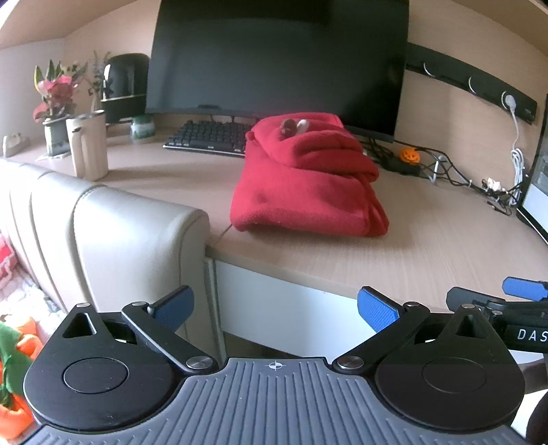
### Please estimate how far the surface at (277, 101) lies from the surface at (150, 21). No need to be exact.
76 centimetres

### The surface at (150, 21) is how far from the camera? No need to be exact.
73 centimetres

### So how far away from us is the surface at (135, 286) in this picture? No need to be exact.
25 centimetres

